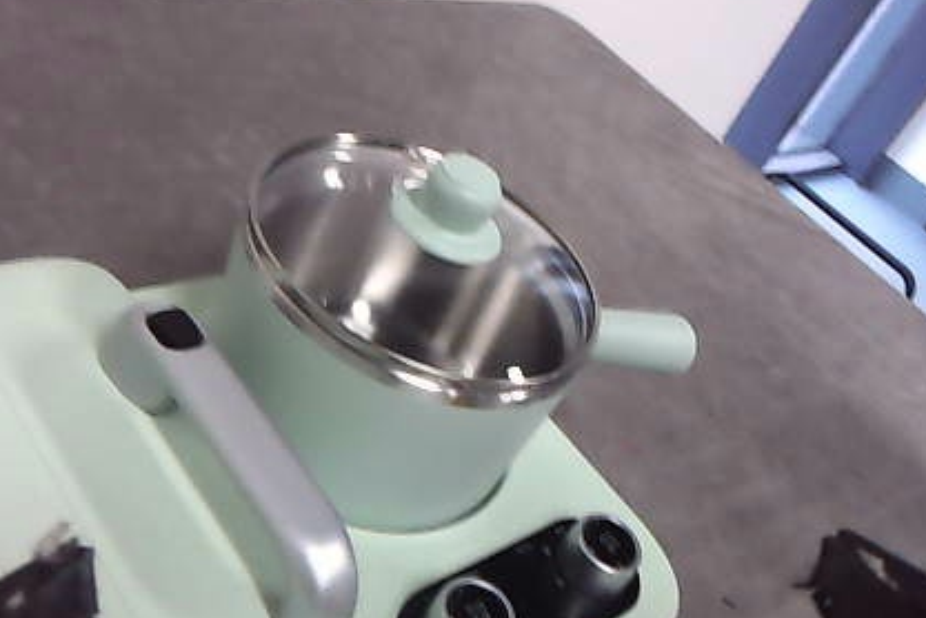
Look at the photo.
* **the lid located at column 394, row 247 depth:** 39.9 cm
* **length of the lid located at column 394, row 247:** 15.3 cm
